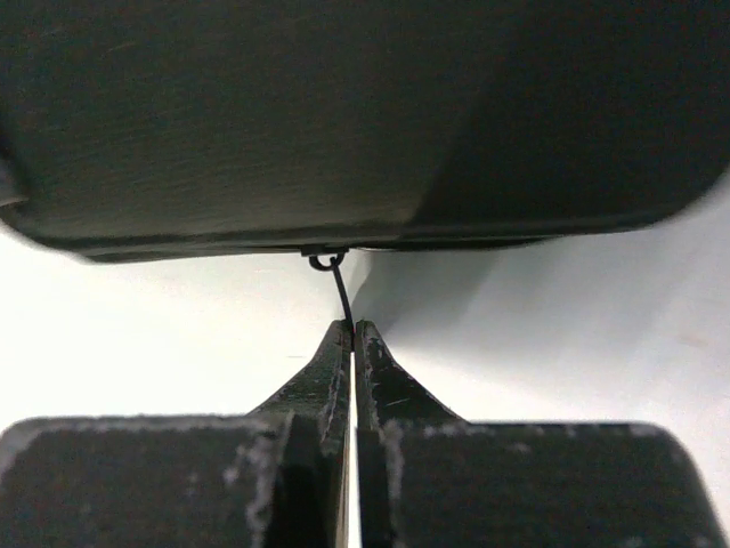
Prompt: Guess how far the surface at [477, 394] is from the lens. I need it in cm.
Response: 14.5cm.

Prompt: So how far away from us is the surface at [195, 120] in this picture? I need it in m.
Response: 0.138m.

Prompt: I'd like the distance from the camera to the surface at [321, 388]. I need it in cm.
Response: 9.2cm.

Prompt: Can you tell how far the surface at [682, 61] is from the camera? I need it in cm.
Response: 11.1cm.

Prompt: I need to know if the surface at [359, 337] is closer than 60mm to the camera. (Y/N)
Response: N.

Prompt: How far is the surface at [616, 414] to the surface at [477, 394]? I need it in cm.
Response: 3.7cm.

